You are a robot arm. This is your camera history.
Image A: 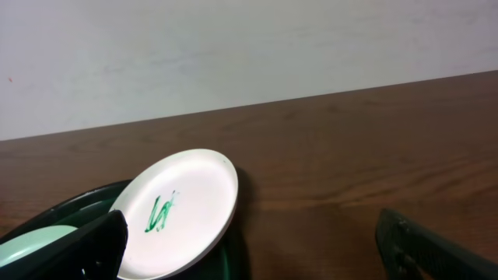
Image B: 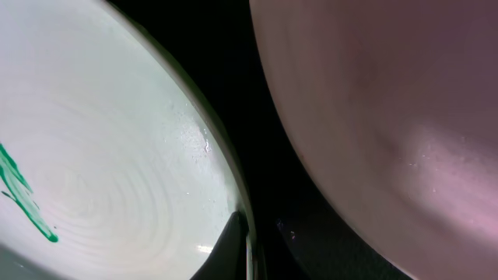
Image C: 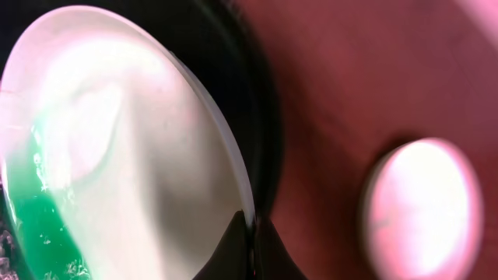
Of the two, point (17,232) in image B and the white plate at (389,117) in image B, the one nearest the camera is the white plate at (389,117) in image B.
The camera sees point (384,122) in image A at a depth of 17 in.
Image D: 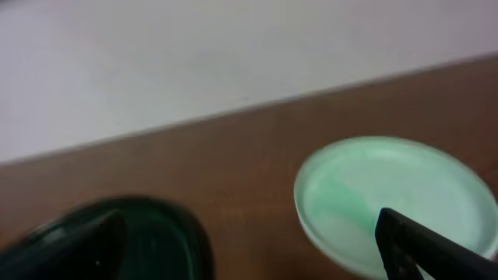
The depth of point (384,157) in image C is 12 in.
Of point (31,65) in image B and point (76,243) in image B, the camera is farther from point (76,243) in image B.
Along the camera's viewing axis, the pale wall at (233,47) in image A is 22 in out.
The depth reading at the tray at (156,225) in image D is 14 in.
